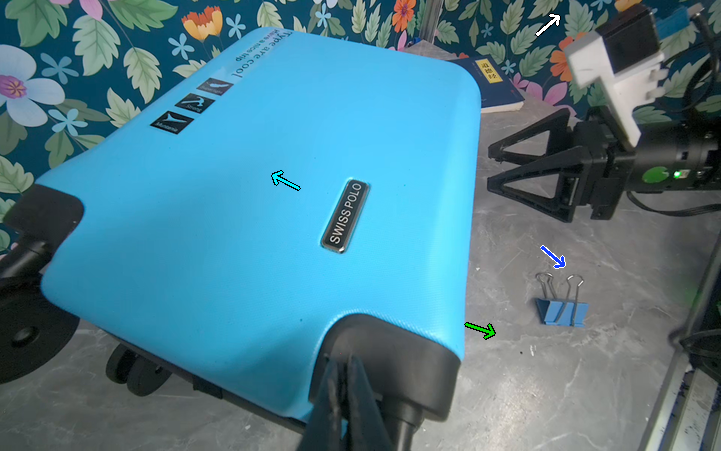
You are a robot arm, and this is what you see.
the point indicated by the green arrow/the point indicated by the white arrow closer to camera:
the point indicated by the green arrow
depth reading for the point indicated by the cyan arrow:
15.4 centimeters
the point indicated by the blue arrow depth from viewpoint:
38.5 centimeters
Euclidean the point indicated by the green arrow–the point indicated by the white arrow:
64.1 centimeters
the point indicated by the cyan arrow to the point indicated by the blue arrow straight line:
45.1 centimeters
